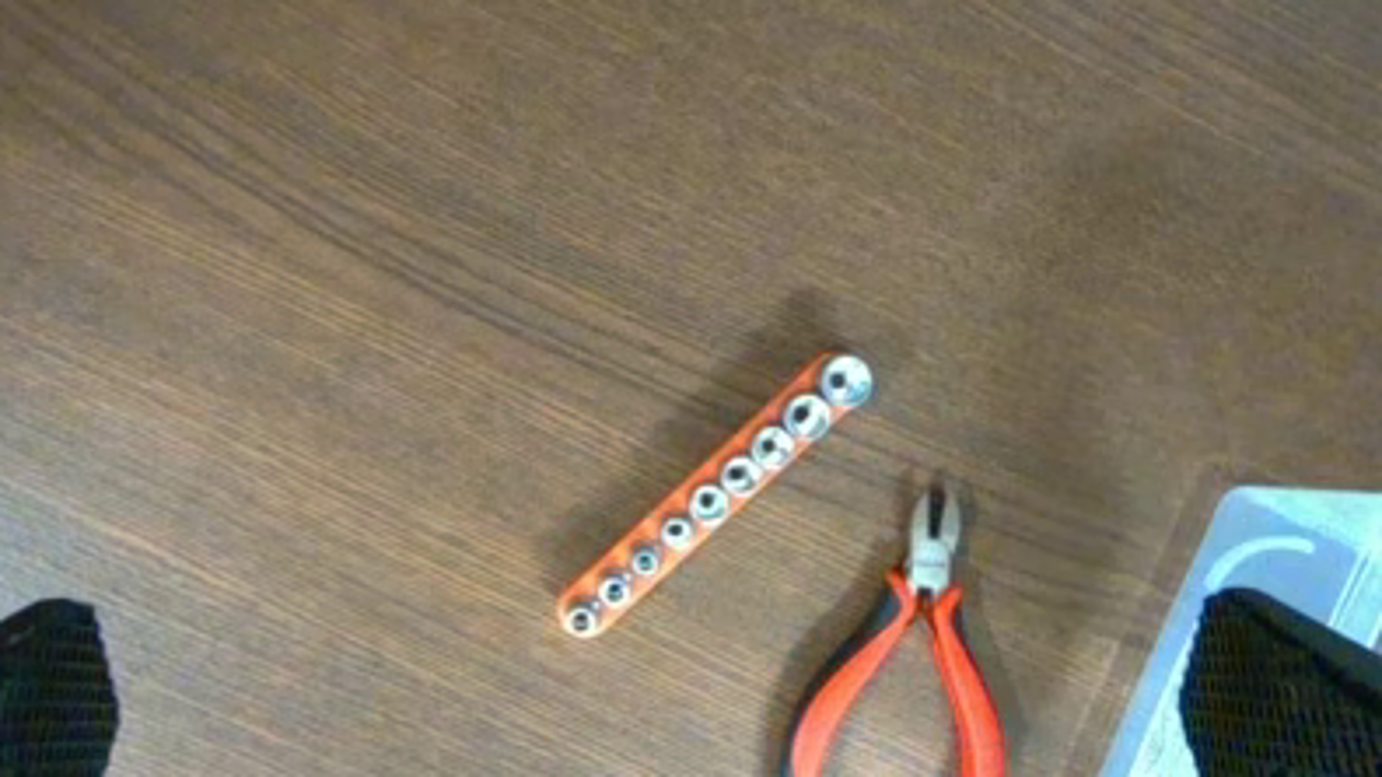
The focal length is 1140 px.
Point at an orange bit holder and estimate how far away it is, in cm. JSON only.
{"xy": [589, 614], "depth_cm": 34.7}
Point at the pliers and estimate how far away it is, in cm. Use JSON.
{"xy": [921, 596], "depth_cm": 35.7}
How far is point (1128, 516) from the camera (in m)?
0.372
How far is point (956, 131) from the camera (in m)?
0.380
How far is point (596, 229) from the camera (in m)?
0.368
